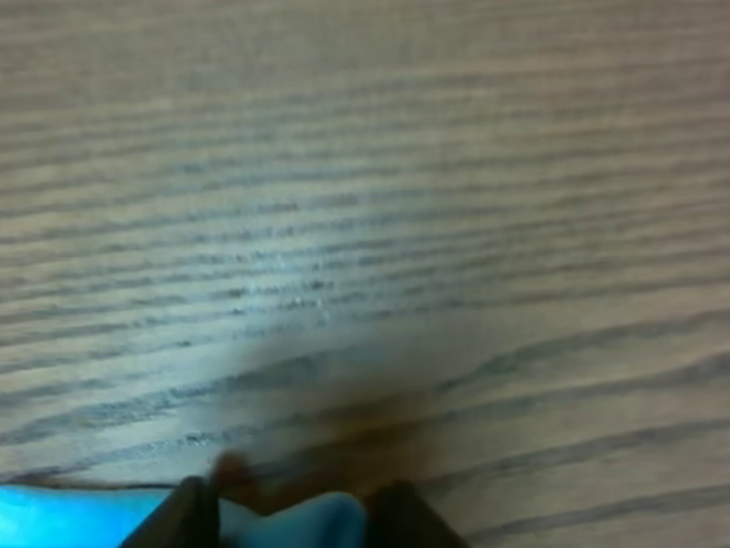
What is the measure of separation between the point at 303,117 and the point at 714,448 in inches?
4.01

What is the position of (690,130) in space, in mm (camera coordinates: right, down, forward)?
(67, -30, 132)

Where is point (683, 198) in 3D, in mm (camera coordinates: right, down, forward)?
(64, -15, 129)

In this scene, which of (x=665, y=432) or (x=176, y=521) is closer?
(x=176, y=521)

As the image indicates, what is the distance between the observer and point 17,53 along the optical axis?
118 millimetres

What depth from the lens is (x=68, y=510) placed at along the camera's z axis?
0.10m

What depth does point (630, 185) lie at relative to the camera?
0.420 ft

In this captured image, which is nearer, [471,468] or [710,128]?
[471,468]

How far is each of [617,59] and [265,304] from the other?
9.1 centimetres

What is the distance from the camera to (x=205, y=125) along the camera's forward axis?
4.70 inches

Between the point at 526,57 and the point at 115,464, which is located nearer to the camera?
the point at 115,464

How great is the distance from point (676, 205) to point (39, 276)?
128mm

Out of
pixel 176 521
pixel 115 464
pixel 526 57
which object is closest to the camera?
pixel 176 521

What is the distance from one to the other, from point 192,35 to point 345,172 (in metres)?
0.04

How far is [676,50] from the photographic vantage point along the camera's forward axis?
0.445 ft

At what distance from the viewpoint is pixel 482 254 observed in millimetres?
121

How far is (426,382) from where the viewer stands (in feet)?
0.38

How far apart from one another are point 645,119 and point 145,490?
4.90 inches

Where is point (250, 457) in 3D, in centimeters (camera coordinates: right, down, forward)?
(-2.1, 3.4, 10.7)

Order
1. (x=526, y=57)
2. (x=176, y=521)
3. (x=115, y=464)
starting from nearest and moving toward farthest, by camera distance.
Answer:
(x=176, y=521), (x=115, y=464), (x=526, y=57)

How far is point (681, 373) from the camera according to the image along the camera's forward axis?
0.12 meters

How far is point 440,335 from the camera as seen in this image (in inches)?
4.60
